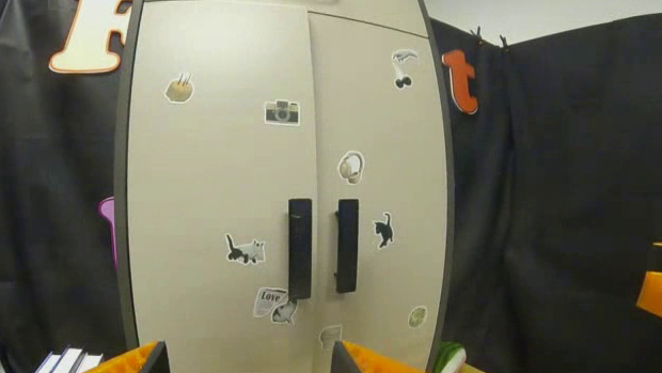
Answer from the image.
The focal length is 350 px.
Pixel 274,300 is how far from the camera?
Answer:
About 42.4 cm.
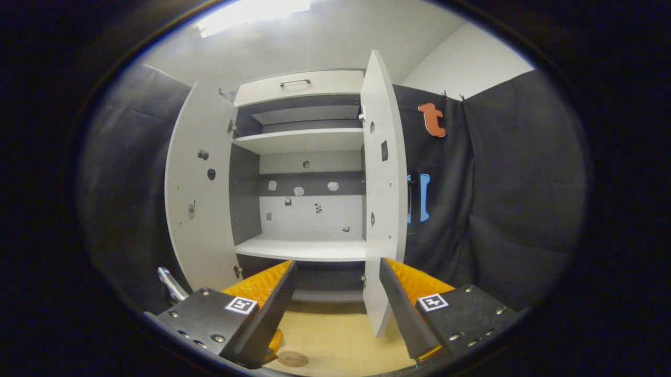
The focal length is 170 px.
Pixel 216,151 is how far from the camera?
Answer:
About 41.9 cm.
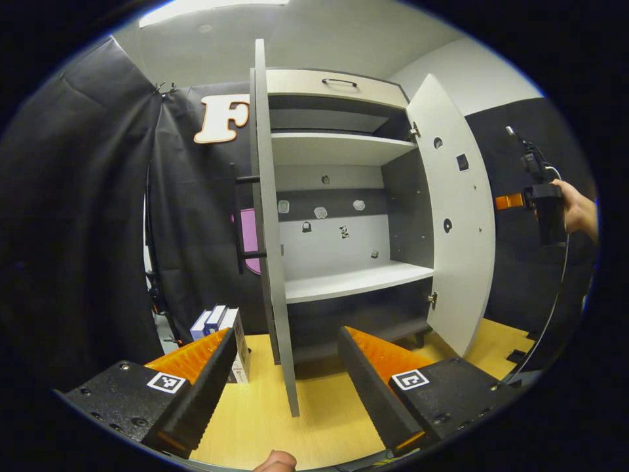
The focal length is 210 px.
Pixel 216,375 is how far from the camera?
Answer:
About 8.2 cm.
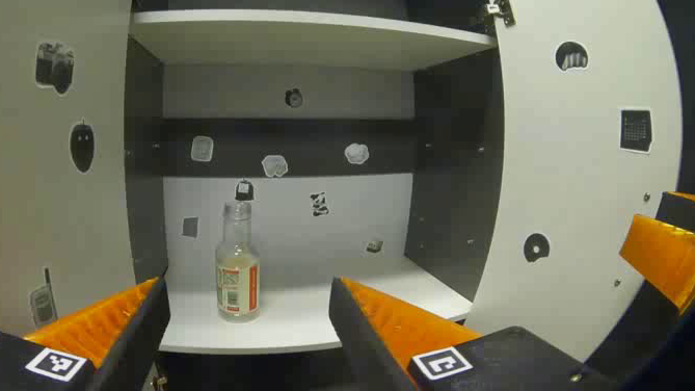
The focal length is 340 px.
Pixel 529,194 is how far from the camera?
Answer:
About 36.3 cm.
